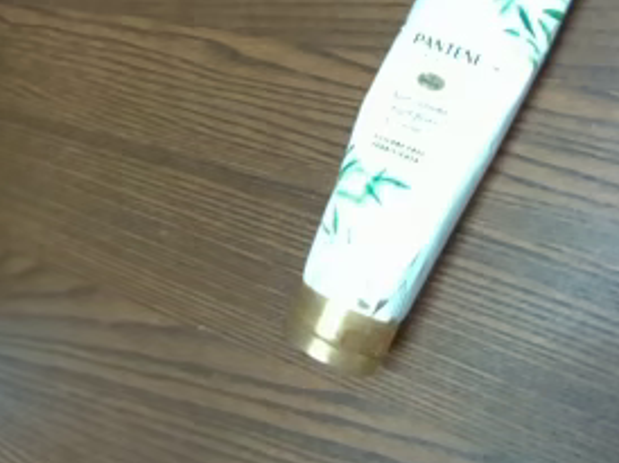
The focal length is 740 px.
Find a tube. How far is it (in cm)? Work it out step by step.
Pixel: (475, 39)
Edges: (367, 97), (491, 159)
Size in pixels = sqrt((491 - 367)^2 + (159 - 97)^2) = 139 px
True size ≈ 6.1 cm
Depth = focal length * true size / size in pixels = 740 * 6.1 / 139 = 32.5 cm
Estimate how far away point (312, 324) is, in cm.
32.1
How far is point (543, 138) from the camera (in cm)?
32.1
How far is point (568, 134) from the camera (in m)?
0.32
